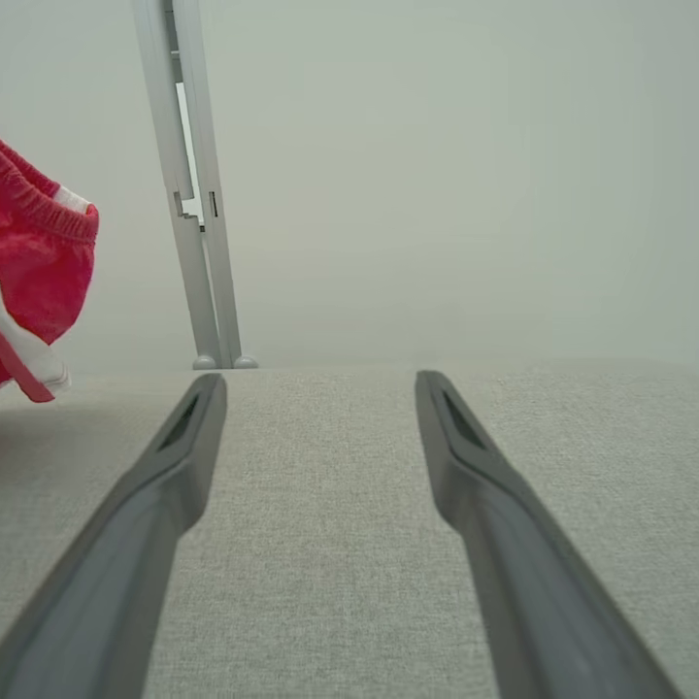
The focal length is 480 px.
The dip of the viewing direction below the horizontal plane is 25 degrees.
